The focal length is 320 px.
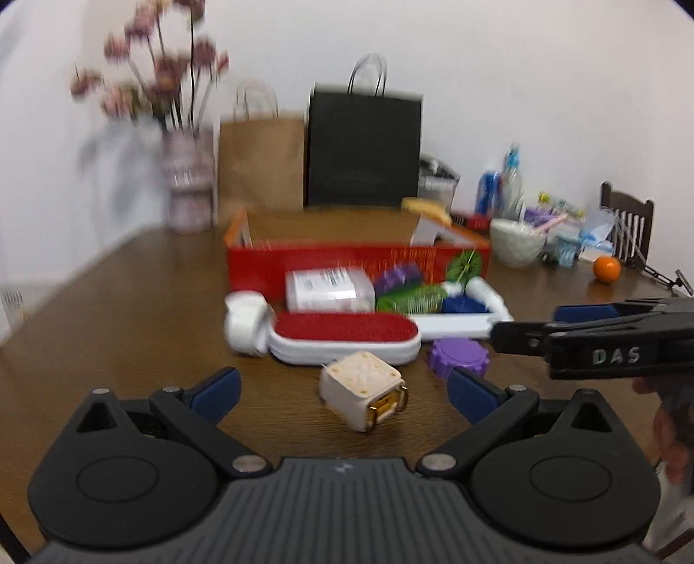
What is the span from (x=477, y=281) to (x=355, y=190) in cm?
40.1

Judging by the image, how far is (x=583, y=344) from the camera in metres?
0.119

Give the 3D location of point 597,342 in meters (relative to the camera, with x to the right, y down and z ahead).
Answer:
(0.115, 0.024, 0.113)

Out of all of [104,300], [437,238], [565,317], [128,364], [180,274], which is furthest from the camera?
[437,238]

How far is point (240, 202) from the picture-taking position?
70.8 centimetres

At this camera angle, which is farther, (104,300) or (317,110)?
(317,110)

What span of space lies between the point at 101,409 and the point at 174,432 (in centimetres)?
2.7

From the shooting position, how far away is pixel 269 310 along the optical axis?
0.272 metres

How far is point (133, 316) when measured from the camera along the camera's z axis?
0.314 metres

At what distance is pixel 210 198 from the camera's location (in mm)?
693

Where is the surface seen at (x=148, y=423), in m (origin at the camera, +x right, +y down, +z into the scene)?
(-0.061, 0.041, 0.081)

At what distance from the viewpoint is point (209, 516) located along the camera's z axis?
0.041 m

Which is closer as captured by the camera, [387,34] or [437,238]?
[437,238]

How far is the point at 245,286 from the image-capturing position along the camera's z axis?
349 mm

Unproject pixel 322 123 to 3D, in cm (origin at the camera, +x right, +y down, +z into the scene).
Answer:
(-5.1, -36.2, 63.7)

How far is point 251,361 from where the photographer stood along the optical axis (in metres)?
0.266

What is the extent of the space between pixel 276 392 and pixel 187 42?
85.6 cm

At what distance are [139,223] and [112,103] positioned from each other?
1.232ft

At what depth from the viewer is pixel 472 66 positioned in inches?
27.74

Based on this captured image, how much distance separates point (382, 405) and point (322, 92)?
655 millimetres

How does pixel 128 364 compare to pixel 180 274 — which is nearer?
pixel 128 364

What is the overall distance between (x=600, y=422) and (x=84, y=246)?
1083 mm

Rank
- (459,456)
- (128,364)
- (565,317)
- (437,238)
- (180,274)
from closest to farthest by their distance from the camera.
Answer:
(459,456), (565,317), (128,364), (180,274), (437,238)
